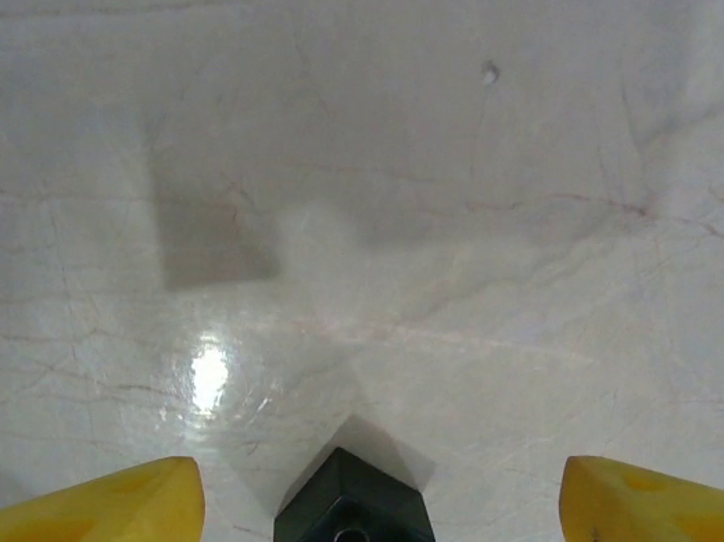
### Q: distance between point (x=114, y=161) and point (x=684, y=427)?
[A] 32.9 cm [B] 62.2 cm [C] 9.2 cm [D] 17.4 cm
D

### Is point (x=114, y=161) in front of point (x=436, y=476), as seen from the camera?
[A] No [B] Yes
B

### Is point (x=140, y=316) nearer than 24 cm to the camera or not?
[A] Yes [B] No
A

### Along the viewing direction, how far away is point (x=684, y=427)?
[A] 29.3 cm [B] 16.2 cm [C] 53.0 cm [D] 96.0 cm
B

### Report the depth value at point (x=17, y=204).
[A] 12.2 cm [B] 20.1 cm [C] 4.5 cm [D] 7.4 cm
A

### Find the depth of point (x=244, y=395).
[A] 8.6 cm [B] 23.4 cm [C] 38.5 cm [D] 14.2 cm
D

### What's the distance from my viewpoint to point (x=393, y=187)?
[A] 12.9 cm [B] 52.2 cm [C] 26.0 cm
A

